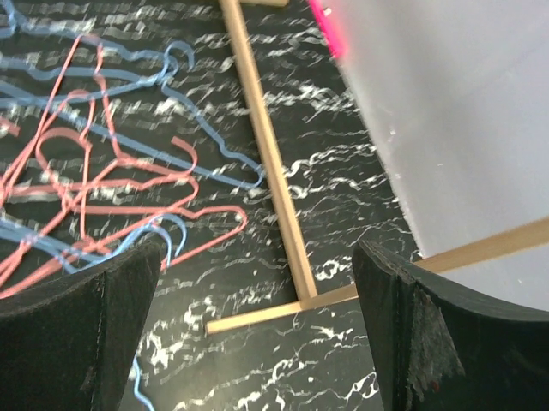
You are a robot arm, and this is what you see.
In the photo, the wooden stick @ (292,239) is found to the right of the gripper.
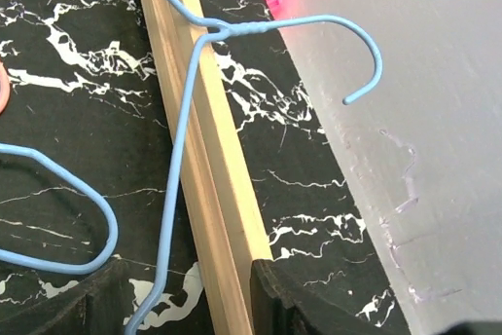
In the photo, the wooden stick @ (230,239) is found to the right of the gripper.
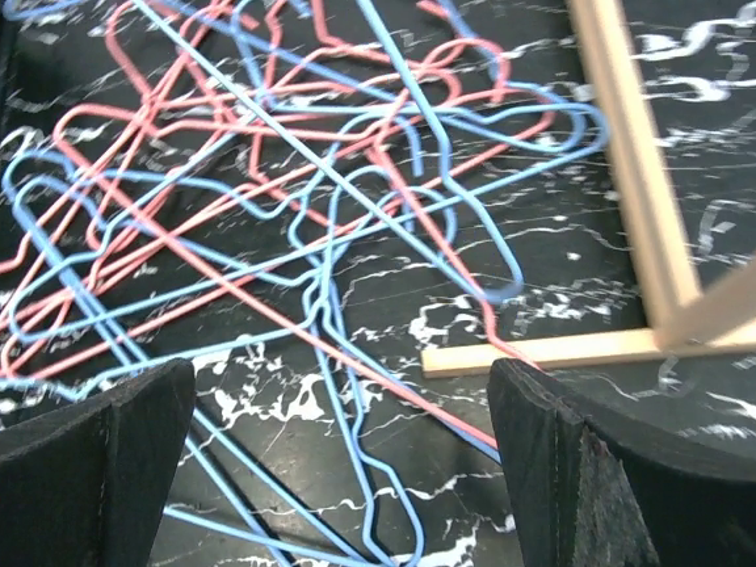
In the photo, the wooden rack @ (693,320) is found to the right of the gripper.
